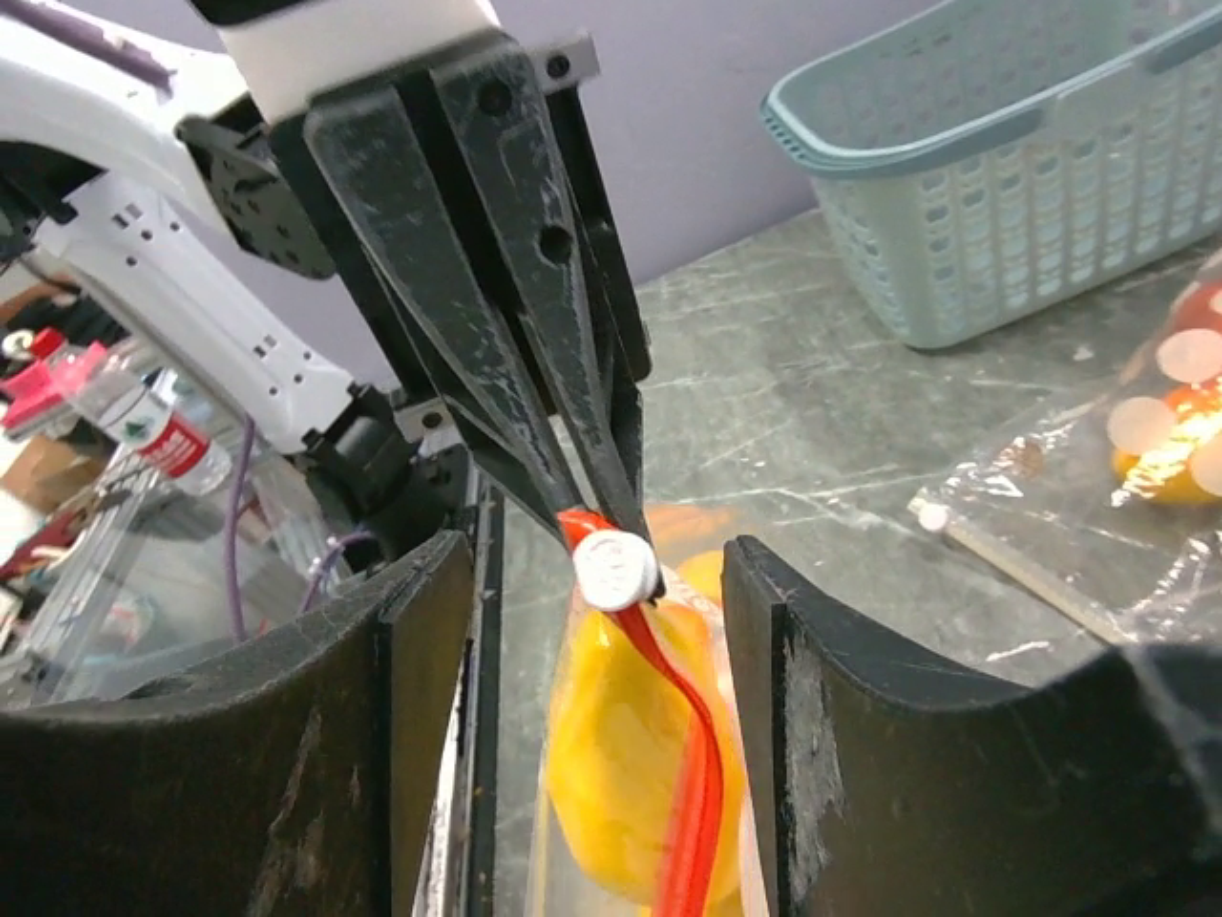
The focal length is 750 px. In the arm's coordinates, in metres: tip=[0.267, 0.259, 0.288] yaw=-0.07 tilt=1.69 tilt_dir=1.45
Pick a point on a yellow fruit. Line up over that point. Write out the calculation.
Yellow fruit: pixel (617, 740)
Spot straight below the gripper: (614, 545)
Error right in the picture ≈ -0.025 m
Error up in the picture ≈ -0.011 m
Picture right, in the arm's axes = (cos(yaw), sin(yaw)) = (cos(-0.07), sin(-0.07)) = (0.998, -0.070)
Picture up, in the arm's axes = (-sin(yaw), cos(yaw)) = (0.070, 0.998)
Move = error right × picture right + error up × picture up = -0.025 × (0.998, -0.070) + (-0.011) × (0.070, 0.998) = (-0.026, -0.009) m
New position = tip + move = (0.267, 0.259) + (-0.026, -0.009) = (0.241, 0.250) m
Length of the move = √((-0.026)² + (-0.009)²) = 0.028 m
Lined up before the move (within 0.02 m)? 0.028 ≥ 0.02, so no
